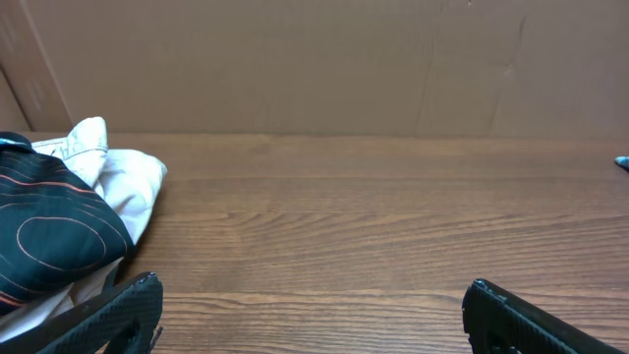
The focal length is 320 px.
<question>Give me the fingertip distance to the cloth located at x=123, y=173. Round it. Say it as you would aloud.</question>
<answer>thirteen inches</answer>
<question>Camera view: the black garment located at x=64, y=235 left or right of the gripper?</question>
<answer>left</answer>
